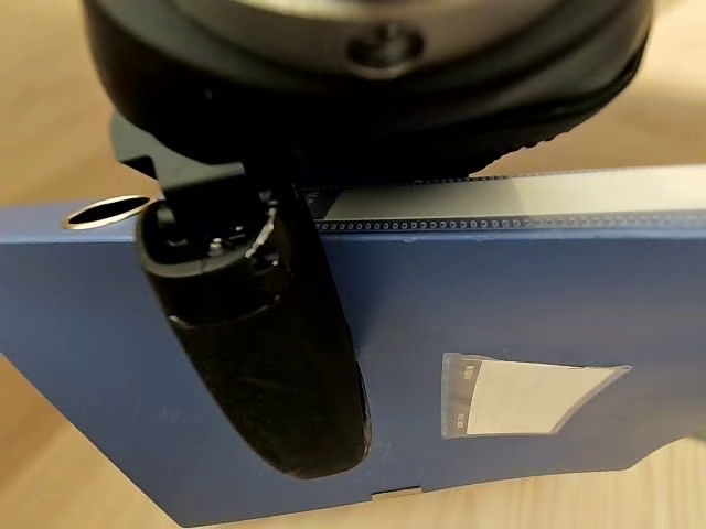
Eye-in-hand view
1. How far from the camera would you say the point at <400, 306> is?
around 0.094 m
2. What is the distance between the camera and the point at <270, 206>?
around 0.061 m
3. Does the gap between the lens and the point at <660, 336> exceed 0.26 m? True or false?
false
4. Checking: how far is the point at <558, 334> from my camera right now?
around 0.105 m
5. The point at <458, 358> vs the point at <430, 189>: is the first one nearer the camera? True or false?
false
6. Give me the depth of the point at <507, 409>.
around 0.137 m
